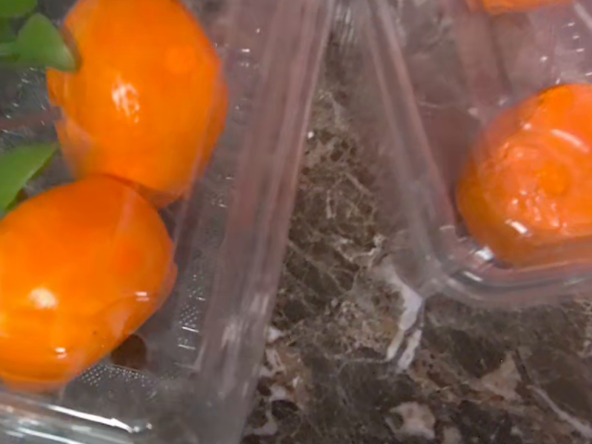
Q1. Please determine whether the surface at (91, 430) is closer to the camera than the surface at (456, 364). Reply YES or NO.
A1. YES.

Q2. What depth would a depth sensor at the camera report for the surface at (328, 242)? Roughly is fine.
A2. 199 millimetres.

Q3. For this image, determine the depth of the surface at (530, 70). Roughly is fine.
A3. 248 millimetres.

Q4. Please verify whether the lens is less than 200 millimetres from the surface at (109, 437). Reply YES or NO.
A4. YES.

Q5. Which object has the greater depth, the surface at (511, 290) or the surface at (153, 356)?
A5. The surface at (511, 290).

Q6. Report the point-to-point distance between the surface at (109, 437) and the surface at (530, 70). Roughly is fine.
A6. 223 millimetres.

